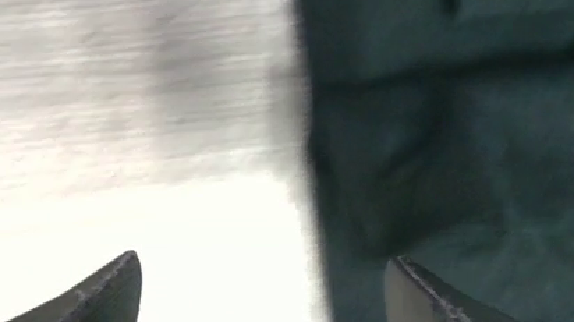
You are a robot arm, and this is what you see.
Is the black cloth at (512, 25) less than 5 centimetres from where the fingers end? True or false?

False

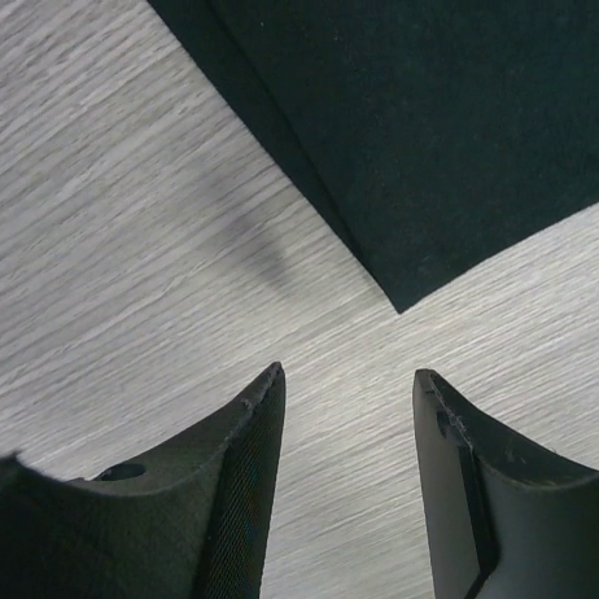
Is the black cloth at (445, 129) less than 3 centimetres from where the fingers end? True or false?

False

